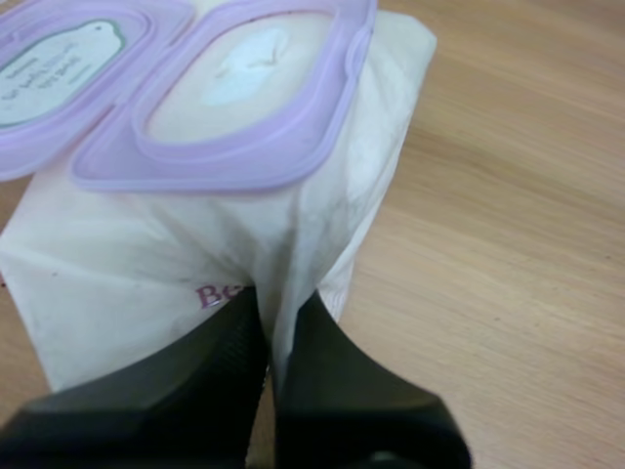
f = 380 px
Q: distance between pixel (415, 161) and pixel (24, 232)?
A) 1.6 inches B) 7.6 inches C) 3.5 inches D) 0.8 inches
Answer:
B) 7.6 inches
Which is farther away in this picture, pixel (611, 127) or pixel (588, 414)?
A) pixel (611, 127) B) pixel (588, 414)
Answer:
A) pixel (611, 127)
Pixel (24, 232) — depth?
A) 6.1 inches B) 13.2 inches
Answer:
A) 6.1 inches
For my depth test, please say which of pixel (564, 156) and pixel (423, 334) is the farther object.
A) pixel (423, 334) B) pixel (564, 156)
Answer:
B) pixel (564, 156)
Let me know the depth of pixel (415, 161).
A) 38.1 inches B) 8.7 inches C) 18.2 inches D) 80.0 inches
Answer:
B) 8.7 inches
